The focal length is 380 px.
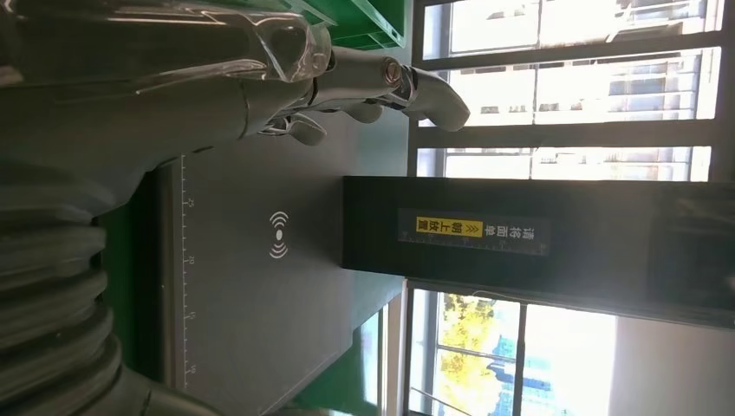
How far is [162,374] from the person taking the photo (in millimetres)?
312
